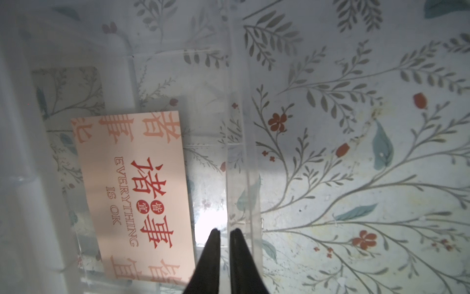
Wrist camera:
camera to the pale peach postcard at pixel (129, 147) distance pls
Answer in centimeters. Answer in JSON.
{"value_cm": 13.9}
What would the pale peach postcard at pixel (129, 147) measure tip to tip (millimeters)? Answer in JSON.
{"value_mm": 154}
